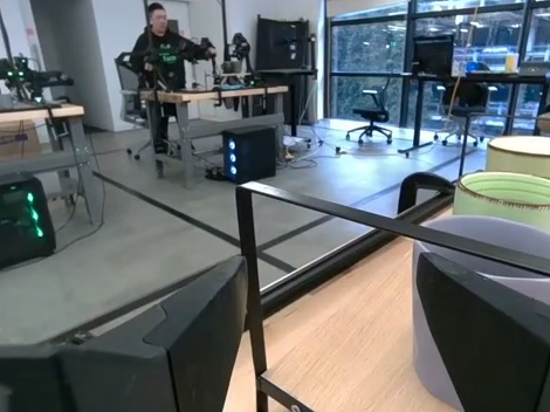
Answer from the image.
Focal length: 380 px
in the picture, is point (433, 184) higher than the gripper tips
Yes.
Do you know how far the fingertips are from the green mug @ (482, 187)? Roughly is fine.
Approximately 9 in.
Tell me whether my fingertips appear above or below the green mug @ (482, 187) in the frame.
Below.
